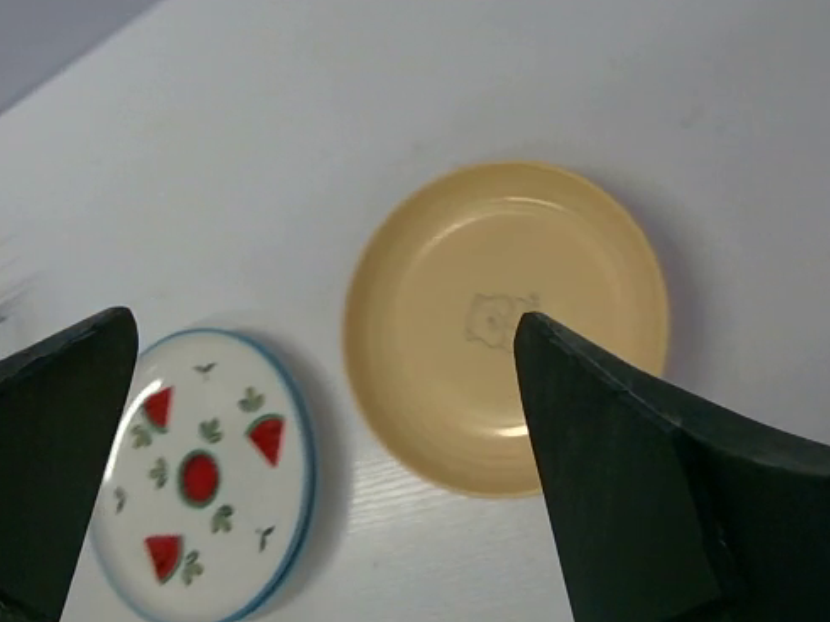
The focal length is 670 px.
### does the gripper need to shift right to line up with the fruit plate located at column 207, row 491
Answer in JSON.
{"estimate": false}

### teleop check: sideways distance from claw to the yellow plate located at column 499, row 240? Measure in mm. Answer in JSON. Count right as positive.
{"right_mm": 101}

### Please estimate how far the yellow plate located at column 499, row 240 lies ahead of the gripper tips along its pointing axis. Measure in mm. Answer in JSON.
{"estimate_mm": 193}

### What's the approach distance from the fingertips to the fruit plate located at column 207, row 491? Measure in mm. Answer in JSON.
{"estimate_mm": 90}

